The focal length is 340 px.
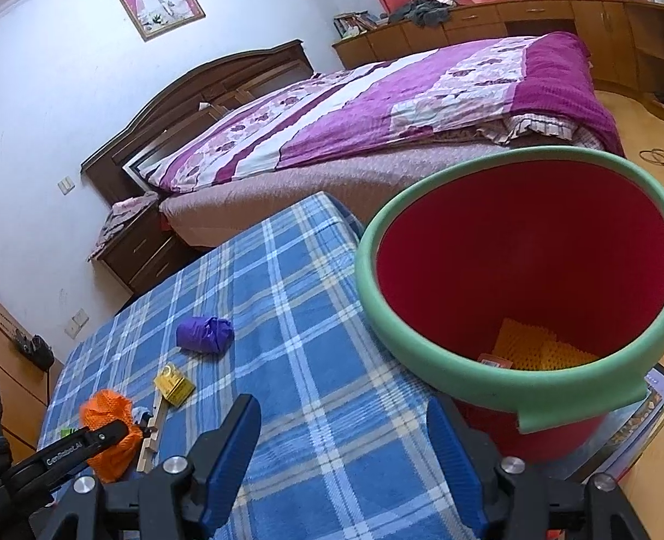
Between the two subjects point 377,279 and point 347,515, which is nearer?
point 347,515

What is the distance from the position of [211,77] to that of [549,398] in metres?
2.628

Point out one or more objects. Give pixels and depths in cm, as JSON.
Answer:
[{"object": "bin", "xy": [521, 399], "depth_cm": 13.3}]

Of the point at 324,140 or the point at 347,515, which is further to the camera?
the point at 324,140

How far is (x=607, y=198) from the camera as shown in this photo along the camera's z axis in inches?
8.33

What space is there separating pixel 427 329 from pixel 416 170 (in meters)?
0.438

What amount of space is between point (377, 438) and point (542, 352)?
11.18 inches

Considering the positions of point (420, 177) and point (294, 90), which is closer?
point (420, 177)

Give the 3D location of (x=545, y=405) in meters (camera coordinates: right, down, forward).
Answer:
(0.102, 0.061, 0.127)

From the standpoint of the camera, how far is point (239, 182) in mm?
1165

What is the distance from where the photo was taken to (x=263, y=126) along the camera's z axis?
1.743 metres

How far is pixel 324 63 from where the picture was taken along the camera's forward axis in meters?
2.884

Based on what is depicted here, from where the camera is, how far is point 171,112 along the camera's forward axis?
6.225 feet

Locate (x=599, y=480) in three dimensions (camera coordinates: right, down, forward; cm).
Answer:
(6.9, 5.1, 5.2)

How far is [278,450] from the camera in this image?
0.184 m

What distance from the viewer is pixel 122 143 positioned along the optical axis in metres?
1.695

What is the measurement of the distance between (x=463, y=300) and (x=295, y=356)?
8.51 inches

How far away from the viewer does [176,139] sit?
1.902 m
